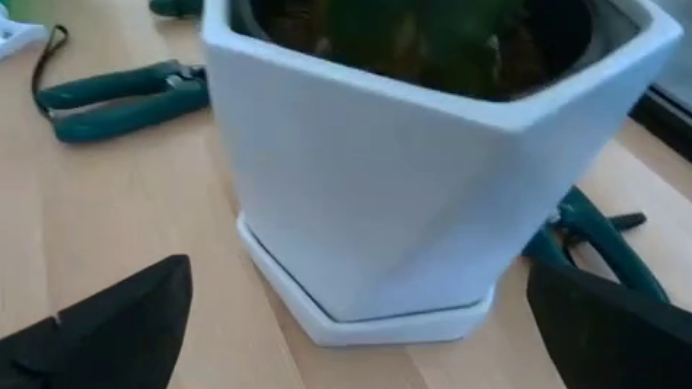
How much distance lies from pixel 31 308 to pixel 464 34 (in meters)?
0.21

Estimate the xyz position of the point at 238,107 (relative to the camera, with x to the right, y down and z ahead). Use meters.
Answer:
(-0.030, -0.024, 0.128)

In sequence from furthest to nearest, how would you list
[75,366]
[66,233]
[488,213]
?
[66,233] → [488,213] → [75,366]

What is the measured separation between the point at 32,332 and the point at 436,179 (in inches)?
3.47

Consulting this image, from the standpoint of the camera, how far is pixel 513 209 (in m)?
0.14

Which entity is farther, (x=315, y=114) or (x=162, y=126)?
(x=162, y=126)

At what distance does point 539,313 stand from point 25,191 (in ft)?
0.85

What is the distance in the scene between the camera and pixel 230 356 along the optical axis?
0.654ft

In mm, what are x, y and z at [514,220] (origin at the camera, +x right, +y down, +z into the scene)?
(50, 8, 144)

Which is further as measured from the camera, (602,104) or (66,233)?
(66,233)

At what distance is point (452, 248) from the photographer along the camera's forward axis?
0.15 meters

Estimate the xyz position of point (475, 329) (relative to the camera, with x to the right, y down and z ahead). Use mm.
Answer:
(59, 62, 221)

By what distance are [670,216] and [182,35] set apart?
0.35 metres

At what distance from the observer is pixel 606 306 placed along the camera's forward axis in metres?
0.08

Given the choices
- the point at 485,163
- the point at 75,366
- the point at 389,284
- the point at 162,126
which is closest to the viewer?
the point at 75,366

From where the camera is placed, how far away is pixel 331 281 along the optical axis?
17.8cm

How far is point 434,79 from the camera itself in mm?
145

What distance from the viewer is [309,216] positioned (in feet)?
0.50

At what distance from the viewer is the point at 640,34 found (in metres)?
0.13

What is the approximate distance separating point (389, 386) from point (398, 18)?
5.71 inches

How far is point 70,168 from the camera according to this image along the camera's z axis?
10.28 inches

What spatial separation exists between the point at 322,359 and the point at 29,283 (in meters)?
0.14

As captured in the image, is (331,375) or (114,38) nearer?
(331,375)
